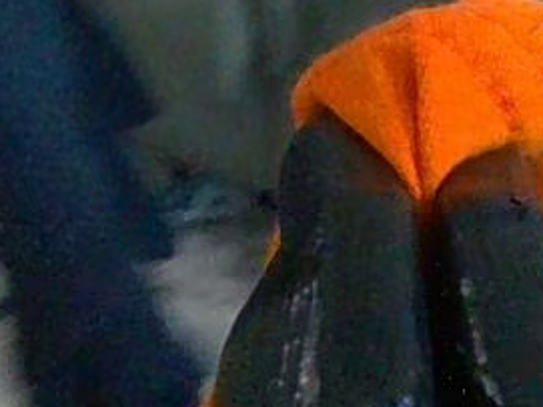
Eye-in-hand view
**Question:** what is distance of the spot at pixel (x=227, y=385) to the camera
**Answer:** 6 cm

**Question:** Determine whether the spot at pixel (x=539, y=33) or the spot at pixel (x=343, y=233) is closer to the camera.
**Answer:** the spot at pixel (x=343, y=233)

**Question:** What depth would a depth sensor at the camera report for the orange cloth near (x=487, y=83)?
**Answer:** 8 cm

